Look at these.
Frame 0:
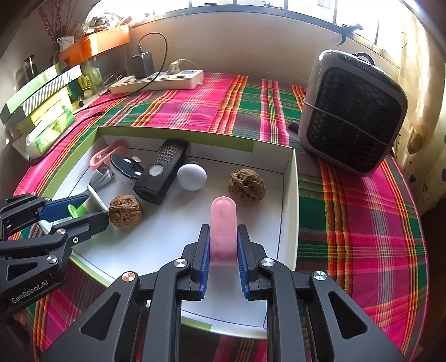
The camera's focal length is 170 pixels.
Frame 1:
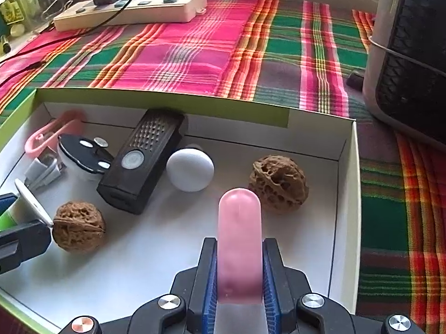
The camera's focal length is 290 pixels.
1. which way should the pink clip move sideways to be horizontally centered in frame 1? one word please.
right
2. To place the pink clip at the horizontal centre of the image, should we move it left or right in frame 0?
right
